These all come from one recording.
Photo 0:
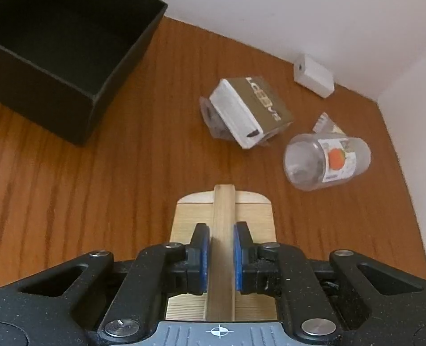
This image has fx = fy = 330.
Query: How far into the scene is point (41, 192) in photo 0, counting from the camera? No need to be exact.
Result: 20 cm
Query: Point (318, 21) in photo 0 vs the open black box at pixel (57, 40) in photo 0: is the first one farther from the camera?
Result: yes
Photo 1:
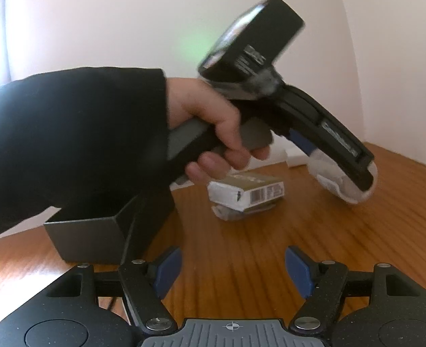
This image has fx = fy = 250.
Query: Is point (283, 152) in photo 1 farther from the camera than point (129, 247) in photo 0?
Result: yes
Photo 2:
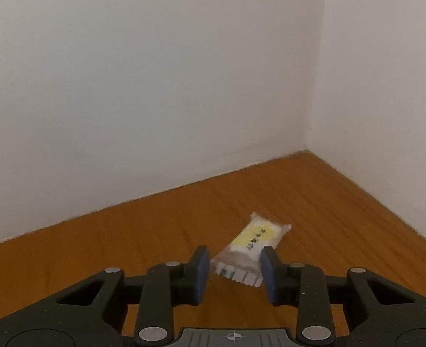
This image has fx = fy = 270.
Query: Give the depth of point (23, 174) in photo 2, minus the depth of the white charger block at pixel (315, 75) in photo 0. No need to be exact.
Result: -19 cm
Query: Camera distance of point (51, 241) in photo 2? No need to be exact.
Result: 20 cm
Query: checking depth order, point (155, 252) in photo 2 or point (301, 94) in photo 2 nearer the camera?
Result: point (155, 252) in photo 2
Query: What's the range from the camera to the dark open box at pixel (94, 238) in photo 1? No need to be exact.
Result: 25 cm
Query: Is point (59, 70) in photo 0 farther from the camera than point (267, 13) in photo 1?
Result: yes
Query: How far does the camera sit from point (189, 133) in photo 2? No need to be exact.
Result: 24 cm
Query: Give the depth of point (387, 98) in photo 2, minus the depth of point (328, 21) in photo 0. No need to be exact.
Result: -16 cm
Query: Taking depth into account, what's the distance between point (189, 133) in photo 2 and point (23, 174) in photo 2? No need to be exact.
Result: 15 cm
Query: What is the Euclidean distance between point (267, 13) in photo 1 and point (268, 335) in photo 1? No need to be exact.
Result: 17 cm
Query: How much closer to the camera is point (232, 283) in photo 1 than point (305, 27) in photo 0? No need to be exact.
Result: 16 cm
